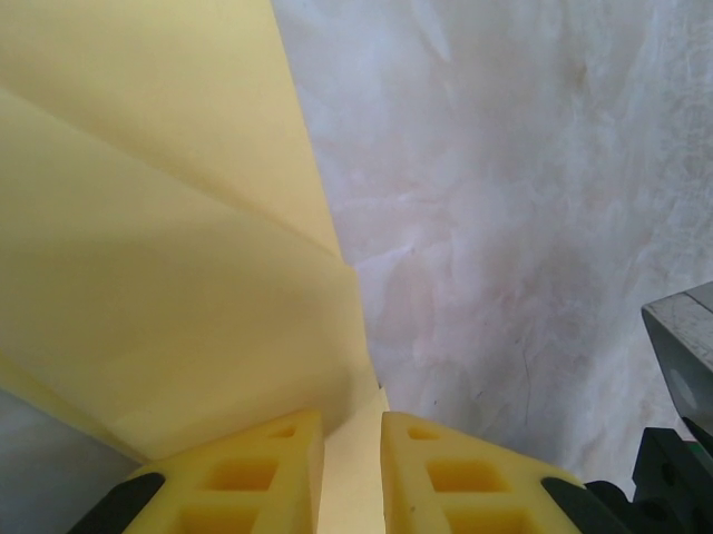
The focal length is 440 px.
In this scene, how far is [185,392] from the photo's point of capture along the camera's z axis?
78 mm

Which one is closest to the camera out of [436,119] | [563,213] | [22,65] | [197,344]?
[22,65]

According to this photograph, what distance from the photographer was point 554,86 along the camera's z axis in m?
0.15

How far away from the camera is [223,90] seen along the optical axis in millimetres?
75

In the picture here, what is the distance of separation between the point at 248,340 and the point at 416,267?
0.159ft

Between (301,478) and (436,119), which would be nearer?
(301,478)

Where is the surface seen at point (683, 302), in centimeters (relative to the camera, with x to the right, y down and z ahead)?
(7.5, 0.7, 9.7)

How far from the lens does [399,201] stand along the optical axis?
107 millimetres

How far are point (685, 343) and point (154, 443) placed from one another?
0.10 meters

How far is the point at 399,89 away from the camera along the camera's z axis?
0.10m

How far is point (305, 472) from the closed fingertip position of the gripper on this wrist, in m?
0.03

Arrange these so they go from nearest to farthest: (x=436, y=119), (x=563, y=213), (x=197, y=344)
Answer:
(x=197, y=344), (x=436, y=119), (x=563, y=213)

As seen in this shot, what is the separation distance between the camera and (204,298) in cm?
7.9

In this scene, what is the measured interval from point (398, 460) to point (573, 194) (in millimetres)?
140

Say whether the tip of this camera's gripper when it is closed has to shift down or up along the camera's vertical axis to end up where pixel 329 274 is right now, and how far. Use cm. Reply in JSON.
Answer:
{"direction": "up", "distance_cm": 3.3}

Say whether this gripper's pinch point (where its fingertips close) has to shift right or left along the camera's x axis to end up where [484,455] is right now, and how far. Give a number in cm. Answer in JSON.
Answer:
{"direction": "right", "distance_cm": 2.1}

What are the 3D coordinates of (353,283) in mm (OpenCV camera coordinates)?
(1, 3, 101)

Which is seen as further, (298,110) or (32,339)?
(298,110)

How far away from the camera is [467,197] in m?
0.12

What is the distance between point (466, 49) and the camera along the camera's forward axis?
11.7 centimetres

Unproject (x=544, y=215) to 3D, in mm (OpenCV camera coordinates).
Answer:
(70, -20, 156)

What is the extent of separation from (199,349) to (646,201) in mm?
239

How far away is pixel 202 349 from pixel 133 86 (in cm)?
4.5

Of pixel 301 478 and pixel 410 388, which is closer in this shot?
pixel 301 478

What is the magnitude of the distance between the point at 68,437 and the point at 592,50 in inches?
7.95

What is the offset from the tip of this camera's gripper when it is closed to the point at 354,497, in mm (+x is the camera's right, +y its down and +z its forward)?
(1, 24, 18)

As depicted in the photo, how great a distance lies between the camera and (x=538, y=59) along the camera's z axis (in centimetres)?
14.2
